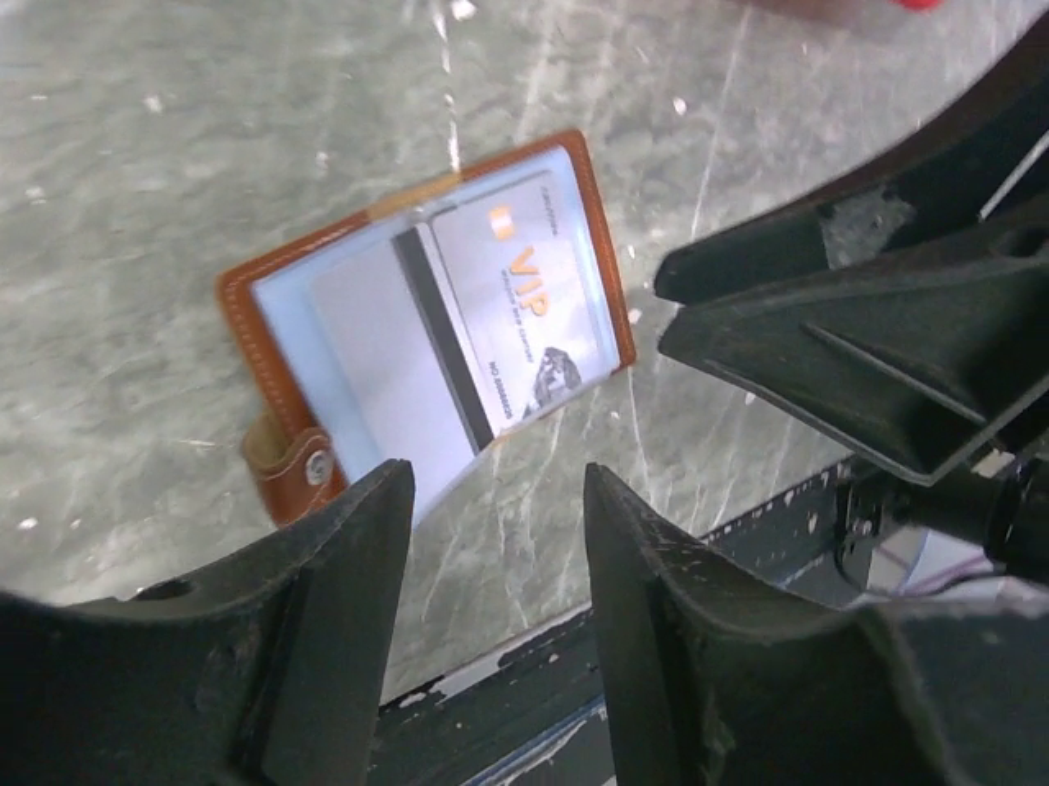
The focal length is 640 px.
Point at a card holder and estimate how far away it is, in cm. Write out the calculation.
Pixel: (377, 334)
Opposite edges: (377, 202), (475, 458)
Size in pixels = √((475 − 377)² + (458 − 202)²) = 274 px
Real size ≈ 10.0 cm
Distance from the camera = focal length × real size ÷ size in pixels = 640 × 10.0 ÷ 274 = 23.4 cm
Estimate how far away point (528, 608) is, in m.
0.295
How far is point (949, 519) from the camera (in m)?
0.449
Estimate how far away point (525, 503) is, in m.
0.281
